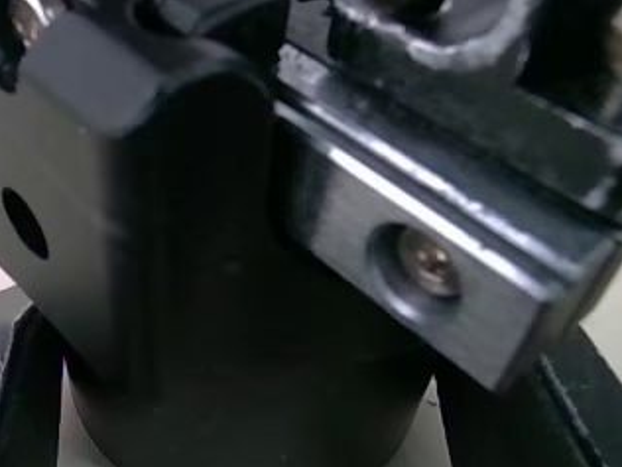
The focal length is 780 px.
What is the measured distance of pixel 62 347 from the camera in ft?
0.26

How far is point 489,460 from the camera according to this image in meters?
0.08

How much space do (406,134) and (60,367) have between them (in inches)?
1.76

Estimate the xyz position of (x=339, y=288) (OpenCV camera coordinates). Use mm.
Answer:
(2, 4, 64)

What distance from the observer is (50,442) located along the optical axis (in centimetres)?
7.5

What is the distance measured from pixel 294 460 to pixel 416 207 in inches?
1.48

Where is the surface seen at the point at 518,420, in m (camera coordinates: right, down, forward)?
(0.018, 0.017, 0.072)

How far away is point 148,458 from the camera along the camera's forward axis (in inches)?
3.16

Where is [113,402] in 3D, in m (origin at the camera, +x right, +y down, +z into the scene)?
(-0.020, 0.017, 0.075)

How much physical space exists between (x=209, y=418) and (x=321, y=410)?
0.01m

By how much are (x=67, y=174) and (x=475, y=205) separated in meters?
0.03

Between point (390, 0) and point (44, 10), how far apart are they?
24mm

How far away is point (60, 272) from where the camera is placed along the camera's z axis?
58 millimetres

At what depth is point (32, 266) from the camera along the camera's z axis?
0.198ft

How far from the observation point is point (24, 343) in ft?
0.22

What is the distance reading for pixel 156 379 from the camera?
0.200ft

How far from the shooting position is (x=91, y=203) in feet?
0.17
